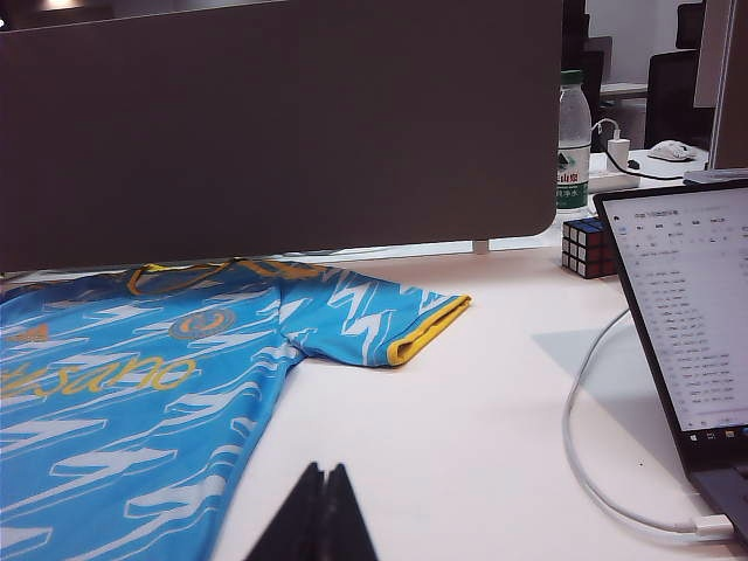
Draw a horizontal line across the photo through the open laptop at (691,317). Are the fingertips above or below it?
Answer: Below
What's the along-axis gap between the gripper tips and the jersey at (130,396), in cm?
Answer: 28.9 centimeters
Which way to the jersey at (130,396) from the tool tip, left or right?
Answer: Left
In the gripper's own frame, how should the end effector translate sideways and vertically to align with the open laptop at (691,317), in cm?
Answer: 21.7 centimeters to the right and 13.3 centimeters down
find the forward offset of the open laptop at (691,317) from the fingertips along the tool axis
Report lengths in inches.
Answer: 9.5 inches
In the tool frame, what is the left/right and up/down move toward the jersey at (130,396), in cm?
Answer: 22.3 centimeters to the left and 26.1 centimeters down
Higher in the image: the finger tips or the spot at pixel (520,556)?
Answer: The finger tips
